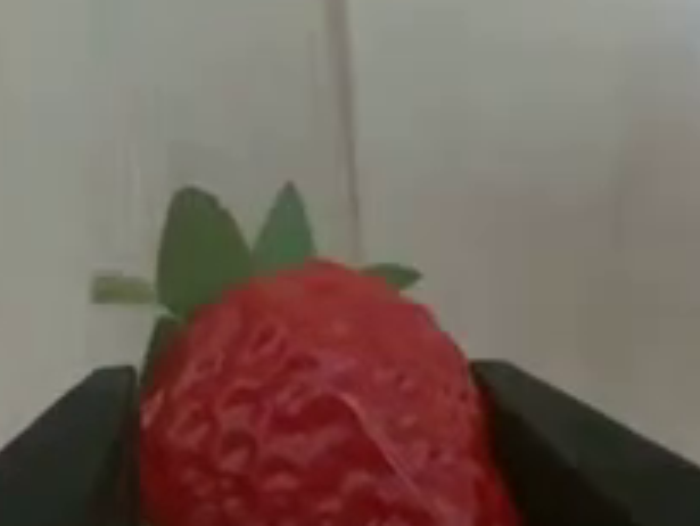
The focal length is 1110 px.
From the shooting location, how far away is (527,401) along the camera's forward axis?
0.322 ft

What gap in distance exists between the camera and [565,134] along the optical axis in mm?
126

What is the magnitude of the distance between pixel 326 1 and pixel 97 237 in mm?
40

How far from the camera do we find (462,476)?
8.8cm

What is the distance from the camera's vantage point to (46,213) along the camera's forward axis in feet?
0.449

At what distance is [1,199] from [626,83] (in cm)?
7.6

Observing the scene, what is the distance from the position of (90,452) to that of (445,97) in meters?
0.063

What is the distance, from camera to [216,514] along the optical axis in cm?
8.9

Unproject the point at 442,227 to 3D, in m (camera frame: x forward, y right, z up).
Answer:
(0.130, 0.010, 0.004)

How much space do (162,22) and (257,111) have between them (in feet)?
0.052

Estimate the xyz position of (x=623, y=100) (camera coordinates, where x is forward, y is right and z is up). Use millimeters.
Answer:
(125, 29, 18)

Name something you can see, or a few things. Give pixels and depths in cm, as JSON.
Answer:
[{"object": "strawberry", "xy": [322, 452], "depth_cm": 8.7}]

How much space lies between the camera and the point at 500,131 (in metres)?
0.127

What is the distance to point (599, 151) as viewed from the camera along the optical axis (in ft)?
0.414

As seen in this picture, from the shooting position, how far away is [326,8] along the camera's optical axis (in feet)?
0.418
